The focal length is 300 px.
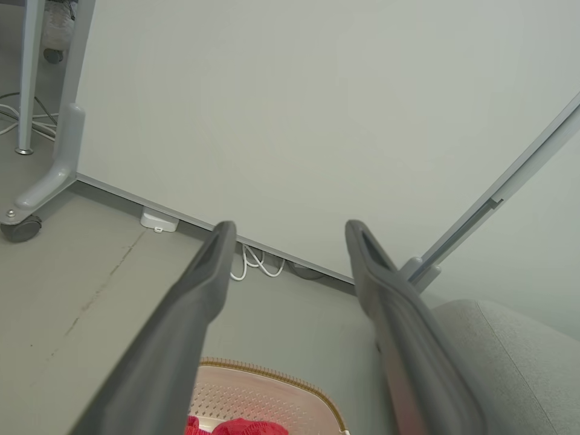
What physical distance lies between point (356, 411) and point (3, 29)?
1.96 metres

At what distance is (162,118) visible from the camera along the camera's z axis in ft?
2.11

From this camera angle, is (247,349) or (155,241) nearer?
(247,349)

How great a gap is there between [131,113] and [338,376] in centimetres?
77.0

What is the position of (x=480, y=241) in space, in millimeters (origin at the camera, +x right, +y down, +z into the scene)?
(561, 72, 842)

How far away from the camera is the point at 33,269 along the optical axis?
1.890 ft

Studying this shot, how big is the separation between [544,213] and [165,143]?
1009 mm

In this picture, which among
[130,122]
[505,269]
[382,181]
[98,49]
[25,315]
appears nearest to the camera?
[25,315]

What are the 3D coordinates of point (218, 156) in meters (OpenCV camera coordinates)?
(-0.166, -0.144, 0.691)

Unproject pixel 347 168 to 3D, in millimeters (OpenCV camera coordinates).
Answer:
(142, -121, 709)

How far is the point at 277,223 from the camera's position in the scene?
80.0cm

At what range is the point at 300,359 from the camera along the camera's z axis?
0.71 meters

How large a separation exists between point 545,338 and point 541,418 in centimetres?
21.7

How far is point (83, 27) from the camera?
54.3cm

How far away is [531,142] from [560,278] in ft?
1.79

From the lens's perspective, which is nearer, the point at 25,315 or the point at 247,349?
the point at 25,315

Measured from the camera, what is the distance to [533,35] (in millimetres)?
544

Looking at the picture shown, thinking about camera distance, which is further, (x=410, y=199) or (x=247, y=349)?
(x=410, y=199)

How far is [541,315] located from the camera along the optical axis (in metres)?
1.02

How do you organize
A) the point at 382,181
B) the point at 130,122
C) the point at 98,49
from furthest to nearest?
the point at 382,181 → the point at 130,122 → the point at 98,49

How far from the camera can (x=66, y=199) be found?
0.73 meters

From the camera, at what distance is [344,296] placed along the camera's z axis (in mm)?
964

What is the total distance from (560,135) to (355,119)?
503 millimetres
